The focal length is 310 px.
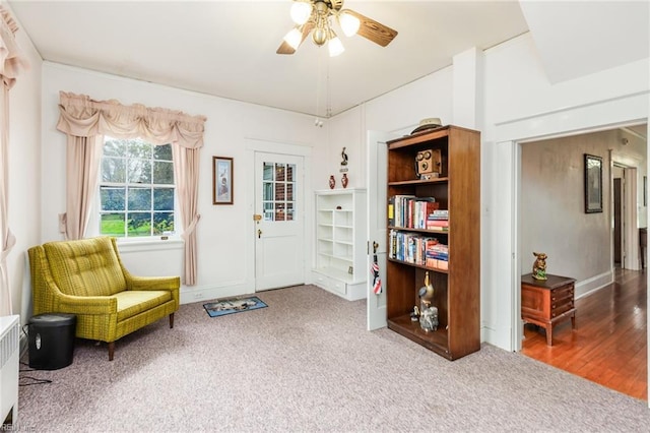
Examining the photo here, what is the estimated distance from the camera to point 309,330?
10.6 ft

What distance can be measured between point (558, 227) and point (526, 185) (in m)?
0.93

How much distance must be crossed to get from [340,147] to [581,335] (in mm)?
3727

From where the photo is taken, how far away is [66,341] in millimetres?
2453

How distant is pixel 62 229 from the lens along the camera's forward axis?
3326mm

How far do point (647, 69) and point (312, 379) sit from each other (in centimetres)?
308

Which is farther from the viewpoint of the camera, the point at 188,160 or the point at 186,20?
the point at 188,160

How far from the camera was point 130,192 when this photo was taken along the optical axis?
151 inches

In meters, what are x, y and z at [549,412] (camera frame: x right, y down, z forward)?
(1.40, 1.21, 1.94)

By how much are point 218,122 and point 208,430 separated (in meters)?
3.64

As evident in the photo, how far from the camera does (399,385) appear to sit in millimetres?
2230

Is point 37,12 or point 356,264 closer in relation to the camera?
point 37,12

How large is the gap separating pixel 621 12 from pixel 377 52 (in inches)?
69.3

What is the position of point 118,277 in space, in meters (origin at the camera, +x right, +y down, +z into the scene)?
(-2.12, 0.63, 3.21)

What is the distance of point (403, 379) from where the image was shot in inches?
91.0

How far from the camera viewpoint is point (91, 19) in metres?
2.56

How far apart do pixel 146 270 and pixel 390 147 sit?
3.23 meters

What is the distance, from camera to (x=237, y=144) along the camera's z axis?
14.6 feet

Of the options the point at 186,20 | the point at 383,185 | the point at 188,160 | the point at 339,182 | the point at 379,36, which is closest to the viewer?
the point at 379,36

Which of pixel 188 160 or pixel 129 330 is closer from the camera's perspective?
pixel 129 330

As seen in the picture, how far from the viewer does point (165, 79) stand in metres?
3.73

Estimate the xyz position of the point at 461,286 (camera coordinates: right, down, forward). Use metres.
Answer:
(1.18, 0.60, 2.69)

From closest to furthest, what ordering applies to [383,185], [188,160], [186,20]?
[186,20]
[383,185]
[188,160]
